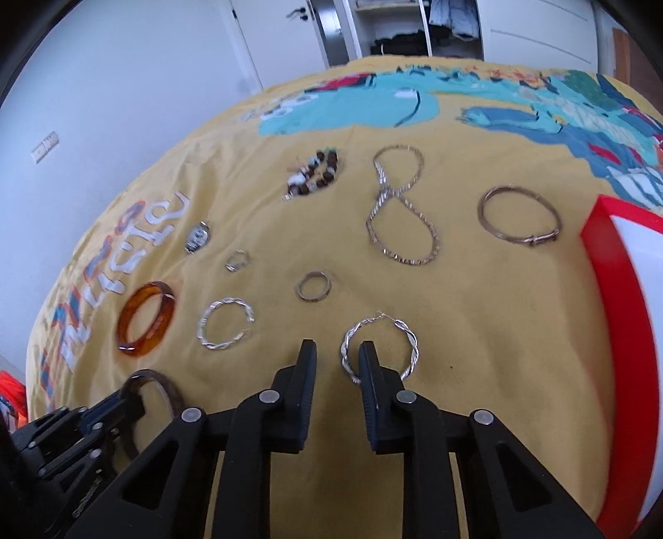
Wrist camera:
How far back from the lens is the surface at x=333, y=246, in inches? Round it. 7in
Depth estimate for the surface at x=262, y=362, please. Answer in inches. Round it. 5in
State how much farther from the camera the surface at x=210, y=92 is than the surface at x=441, y=258. Answer in inches. Round it. 48in
Estimate the distance between the camera and the surface at x=153, y=215. Answer in inches. Round it. 11in
